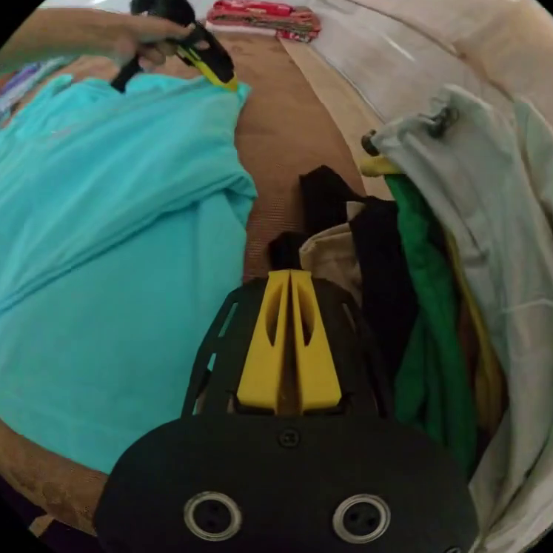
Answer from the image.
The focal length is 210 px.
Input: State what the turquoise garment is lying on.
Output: It is lying on a brown fabric-covered surface.
Input: Which one is closer up, the black garment @ <286, 250> or the spot at pixel <385, 115>?
Output: The black garment @ <286, 250>.
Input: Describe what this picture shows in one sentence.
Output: A wrist or hand-held camera view shows a black gripper with yellow fingers over a brown surface, with a turquoise garment on the left, a pile of clothes on the right, and a hand holding another black and yellow gripper at the top left.
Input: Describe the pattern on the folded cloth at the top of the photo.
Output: It is red with white or pale patterning.
